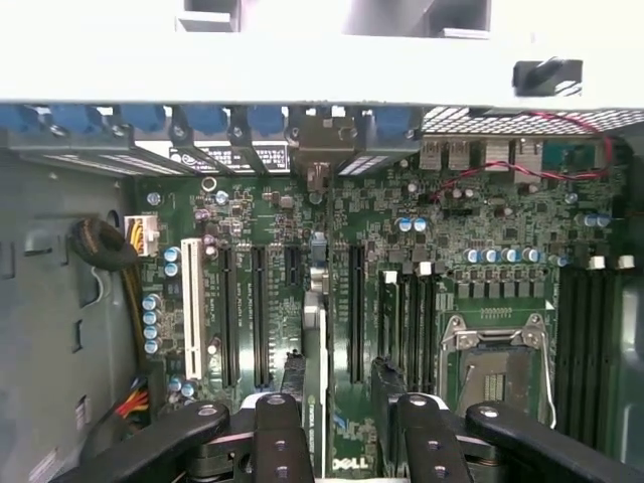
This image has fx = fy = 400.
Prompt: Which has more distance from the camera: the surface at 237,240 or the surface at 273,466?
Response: The surface at 237,240

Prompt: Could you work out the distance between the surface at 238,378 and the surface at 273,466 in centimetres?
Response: 19.1 cm

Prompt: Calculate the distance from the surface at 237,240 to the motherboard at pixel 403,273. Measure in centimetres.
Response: 10.4 cm

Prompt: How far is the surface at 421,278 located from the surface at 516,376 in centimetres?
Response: 9.8 cm

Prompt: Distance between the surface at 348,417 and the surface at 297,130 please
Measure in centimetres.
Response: 20.2 cm

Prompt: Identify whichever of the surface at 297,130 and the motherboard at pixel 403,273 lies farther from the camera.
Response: The motherboard at pixel 403,273

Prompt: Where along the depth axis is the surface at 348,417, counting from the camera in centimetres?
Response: 26.4 cm

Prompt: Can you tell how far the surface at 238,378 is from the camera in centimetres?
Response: 25.6 cm

